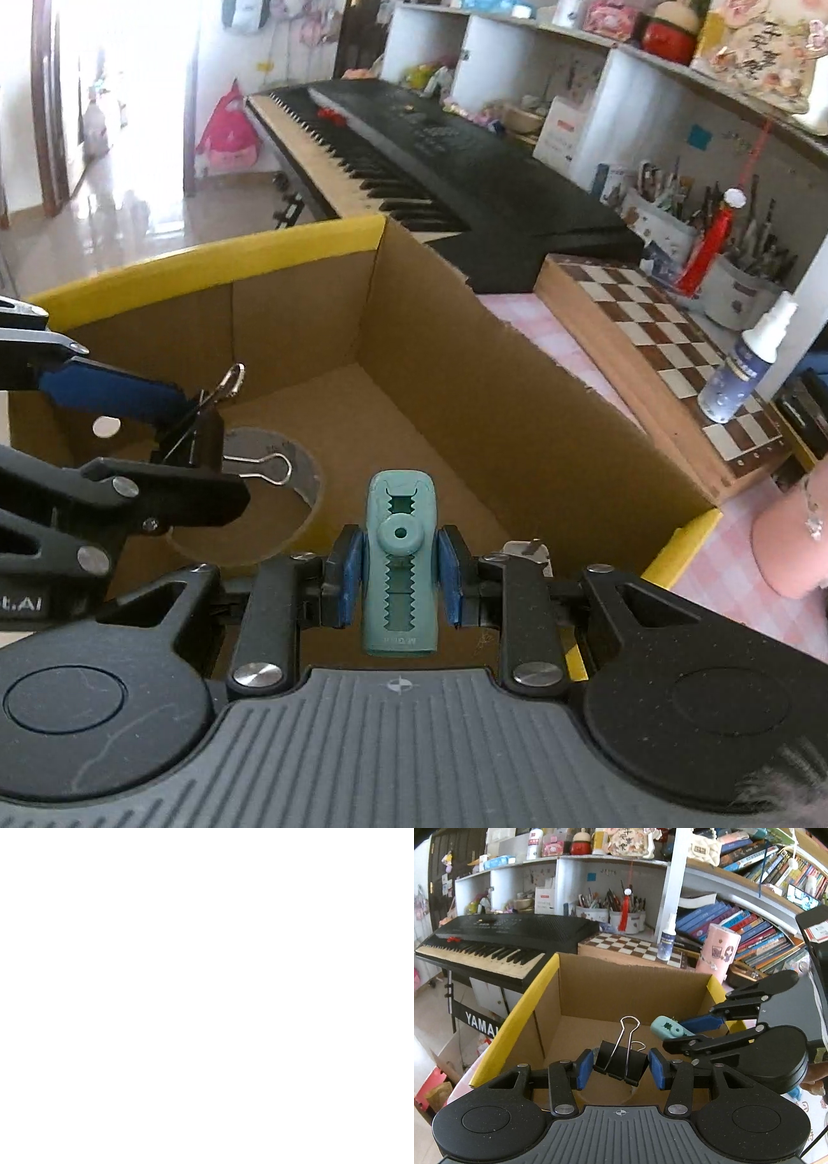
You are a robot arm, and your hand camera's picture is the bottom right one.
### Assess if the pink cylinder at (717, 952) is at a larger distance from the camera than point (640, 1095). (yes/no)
yes

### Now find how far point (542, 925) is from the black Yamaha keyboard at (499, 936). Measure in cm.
About 15.4 centimetres, straight-line.

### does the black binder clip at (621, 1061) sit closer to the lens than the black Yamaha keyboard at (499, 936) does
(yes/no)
yes

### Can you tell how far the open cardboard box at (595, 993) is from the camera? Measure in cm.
Estimated at 29.6 centimetres.

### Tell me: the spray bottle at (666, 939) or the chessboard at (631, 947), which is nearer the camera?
The spray bottle, by the look of it.

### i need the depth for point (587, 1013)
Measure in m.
0.323 metres from the camera.

